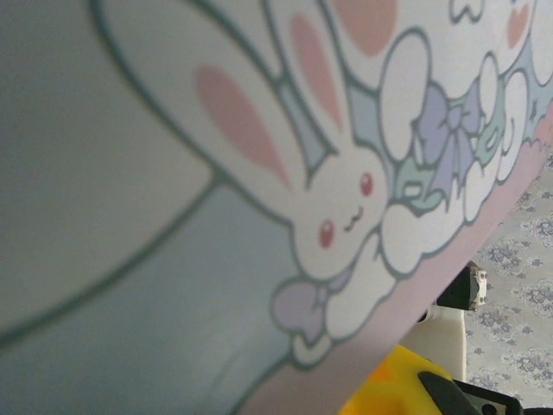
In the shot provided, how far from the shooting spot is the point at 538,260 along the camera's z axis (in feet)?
1.85

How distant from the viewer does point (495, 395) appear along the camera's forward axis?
0.16 meters

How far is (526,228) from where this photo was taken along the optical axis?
57.8 centimetres

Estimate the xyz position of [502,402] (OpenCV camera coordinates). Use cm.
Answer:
(10.1, 8.8, 15.2)

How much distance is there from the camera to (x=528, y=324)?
1.846 ft

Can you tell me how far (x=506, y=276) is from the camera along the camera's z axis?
584 mm

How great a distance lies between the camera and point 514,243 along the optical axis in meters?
0.58

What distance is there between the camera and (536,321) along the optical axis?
1.832 feet

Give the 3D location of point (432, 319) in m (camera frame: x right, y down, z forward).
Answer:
(0.082, 0.060, 0.183)

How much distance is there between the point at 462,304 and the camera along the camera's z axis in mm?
178

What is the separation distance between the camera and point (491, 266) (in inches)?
23.49

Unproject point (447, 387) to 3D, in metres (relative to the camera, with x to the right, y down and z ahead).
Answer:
(0.029, 0.031, 0.058)
